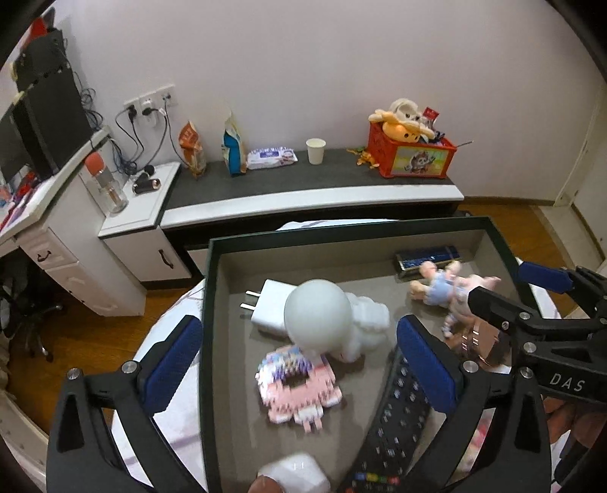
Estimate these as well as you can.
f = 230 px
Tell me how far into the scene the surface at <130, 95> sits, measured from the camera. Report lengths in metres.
About 0.604m.
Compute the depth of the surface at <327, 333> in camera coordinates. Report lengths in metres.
About 0.130m.
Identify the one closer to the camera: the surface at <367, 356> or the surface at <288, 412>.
The surface at <288, 412>.
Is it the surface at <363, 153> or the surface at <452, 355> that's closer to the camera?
The surface at <452, 355>.
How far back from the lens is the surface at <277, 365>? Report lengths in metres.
About 0.146m.
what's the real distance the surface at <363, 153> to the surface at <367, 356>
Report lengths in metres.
About 0.929m.
